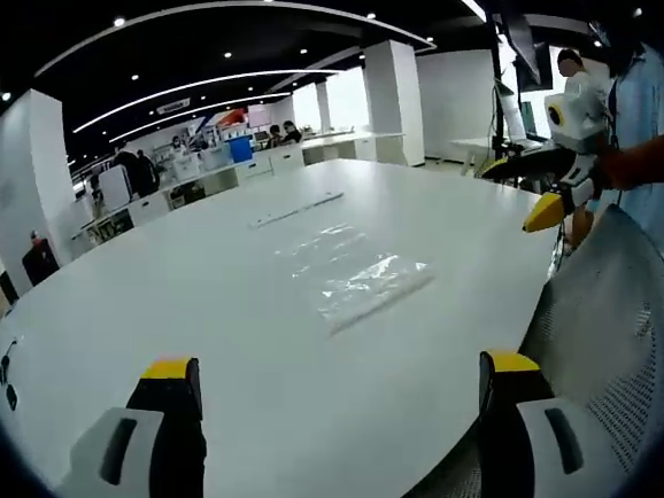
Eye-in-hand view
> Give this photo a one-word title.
Workspace
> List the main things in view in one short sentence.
A clear plastic bag lies on a white table, with gripper fingers in front, a robot arm at the right, and people and counters in the background.
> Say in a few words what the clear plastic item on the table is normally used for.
Holding or packaging things
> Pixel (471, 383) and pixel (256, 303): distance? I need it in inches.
11.3in
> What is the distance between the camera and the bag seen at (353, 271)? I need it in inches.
14.6in
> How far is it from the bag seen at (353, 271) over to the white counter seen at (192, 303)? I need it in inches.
10.5in
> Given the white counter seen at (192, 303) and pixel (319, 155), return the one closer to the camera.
the white counter seen at (192, 303)
